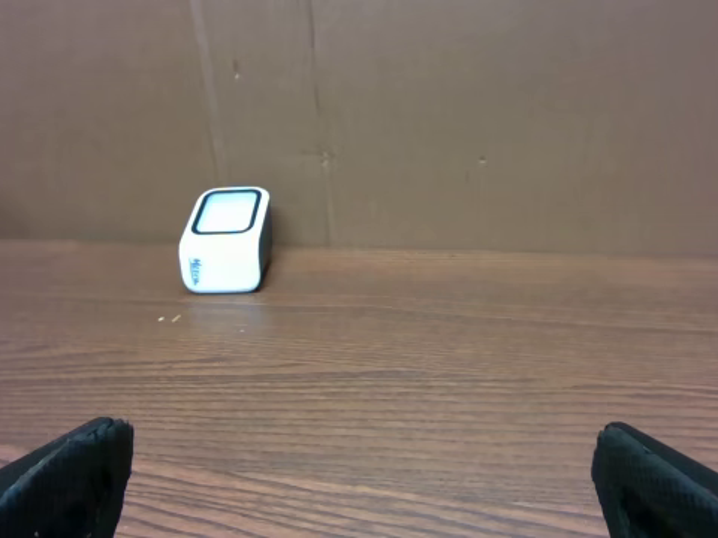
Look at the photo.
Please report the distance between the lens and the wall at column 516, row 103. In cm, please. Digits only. 53.8
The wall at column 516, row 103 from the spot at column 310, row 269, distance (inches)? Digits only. 12.0
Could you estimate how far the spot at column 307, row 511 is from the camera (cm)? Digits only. 29.2
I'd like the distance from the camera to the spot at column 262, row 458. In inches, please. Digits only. 13.1
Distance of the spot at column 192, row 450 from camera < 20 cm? no
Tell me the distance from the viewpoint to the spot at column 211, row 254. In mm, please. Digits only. 525
